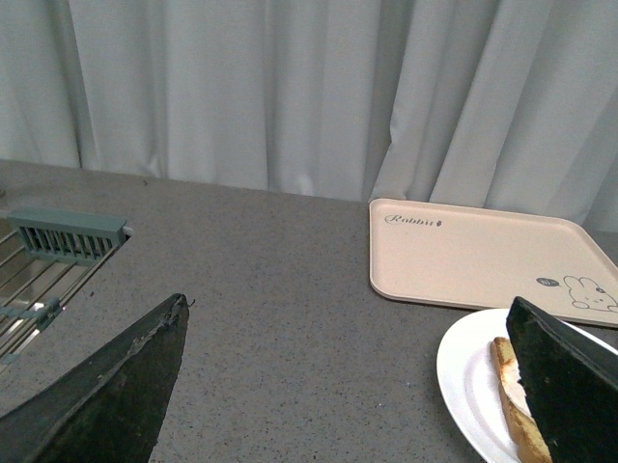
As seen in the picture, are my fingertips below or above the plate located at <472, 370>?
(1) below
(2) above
2
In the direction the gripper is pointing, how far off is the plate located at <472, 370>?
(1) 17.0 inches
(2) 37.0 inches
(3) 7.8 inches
3
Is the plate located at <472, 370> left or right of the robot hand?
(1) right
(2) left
1
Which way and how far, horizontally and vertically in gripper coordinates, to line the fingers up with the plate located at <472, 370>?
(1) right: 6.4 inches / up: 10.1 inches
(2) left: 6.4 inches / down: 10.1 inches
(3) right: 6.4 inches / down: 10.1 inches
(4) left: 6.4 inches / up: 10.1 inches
3
